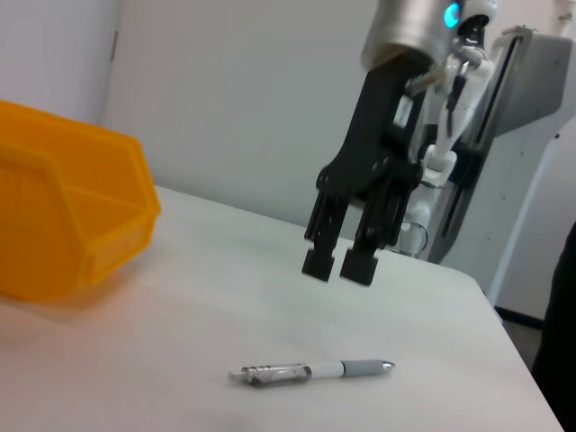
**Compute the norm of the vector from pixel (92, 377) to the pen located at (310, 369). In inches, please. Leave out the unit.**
6.3

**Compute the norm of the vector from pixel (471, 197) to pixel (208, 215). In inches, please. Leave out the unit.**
58.2

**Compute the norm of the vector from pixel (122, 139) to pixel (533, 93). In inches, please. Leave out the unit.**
67.4

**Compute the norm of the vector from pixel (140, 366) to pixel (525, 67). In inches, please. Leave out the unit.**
72.7

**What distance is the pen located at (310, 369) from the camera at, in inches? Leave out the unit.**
16.7

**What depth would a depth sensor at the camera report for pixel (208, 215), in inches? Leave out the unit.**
30.1

